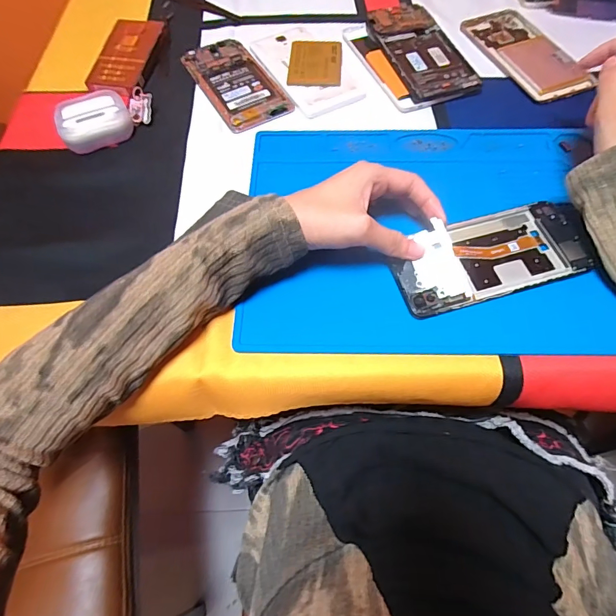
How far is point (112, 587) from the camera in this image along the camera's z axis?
19.52 inches

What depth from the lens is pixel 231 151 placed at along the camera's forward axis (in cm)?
38.8

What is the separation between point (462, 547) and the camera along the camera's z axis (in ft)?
0.883

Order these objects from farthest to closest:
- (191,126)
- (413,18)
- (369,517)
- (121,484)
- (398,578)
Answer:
(121,484), (413,18), (191,126), (369,517), (398,578)

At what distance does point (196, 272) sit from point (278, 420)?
7.88 inches

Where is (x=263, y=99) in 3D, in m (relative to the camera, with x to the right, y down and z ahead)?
(-0.045, -0.213, 0.415)

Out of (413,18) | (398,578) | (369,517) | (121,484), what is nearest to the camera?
(398,578)

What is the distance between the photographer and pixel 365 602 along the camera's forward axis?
254 mm

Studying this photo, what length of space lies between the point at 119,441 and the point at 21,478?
368 millimetres

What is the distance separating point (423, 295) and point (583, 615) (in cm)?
23.1

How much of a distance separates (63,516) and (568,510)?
0.577 meters

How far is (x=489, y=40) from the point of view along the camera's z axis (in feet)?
1.517

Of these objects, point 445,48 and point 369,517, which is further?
point 445,48

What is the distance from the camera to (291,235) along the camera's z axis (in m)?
0.276

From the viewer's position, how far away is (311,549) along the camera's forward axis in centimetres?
29.3

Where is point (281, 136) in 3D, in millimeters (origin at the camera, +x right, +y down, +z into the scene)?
(-25, -165, 392)

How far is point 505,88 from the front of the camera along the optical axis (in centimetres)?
42.1

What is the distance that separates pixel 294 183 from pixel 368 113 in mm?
117

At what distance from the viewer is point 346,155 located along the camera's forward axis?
382mm

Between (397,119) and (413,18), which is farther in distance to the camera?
(413,18)

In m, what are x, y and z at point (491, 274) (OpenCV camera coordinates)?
(0.141, -0.026, 0.313)

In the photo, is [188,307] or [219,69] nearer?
[188,307]

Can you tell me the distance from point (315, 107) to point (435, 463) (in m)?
0.347
